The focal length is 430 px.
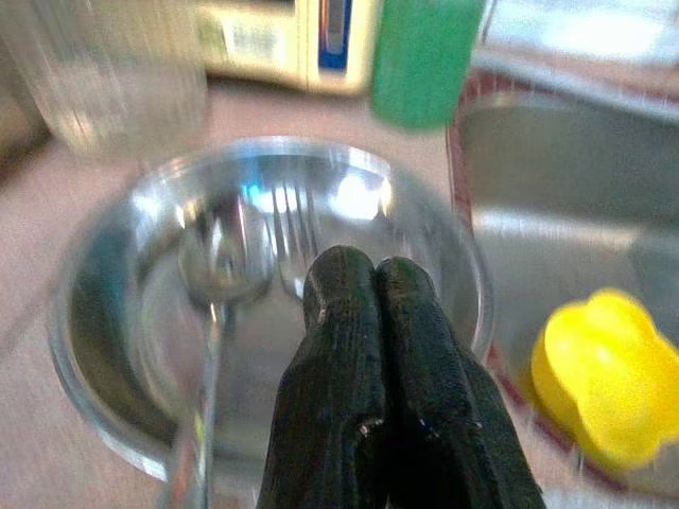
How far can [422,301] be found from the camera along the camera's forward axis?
0.08 metres

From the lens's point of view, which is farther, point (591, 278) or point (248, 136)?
point (591, 278)

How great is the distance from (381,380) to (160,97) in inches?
9.00

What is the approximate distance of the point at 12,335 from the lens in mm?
171

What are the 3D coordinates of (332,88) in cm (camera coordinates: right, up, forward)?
(-0.5, 10.7, 27.9)

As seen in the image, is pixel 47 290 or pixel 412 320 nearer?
pixel 412 320

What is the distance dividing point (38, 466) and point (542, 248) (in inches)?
16.95

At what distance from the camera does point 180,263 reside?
0.19 meters

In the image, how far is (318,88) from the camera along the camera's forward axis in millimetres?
280

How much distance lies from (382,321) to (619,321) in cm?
35.2

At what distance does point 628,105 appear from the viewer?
0.35m

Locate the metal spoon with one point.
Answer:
(218, 271)

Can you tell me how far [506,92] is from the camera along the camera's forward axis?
34.8 centimetres

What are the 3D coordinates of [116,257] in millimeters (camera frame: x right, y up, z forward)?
(-91, -2, 174)

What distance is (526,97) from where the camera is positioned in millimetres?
352

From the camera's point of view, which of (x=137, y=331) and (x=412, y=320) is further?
(x=137, y=331)

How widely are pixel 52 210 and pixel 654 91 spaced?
17.73 inches

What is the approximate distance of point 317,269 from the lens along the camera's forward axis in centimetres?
9.0
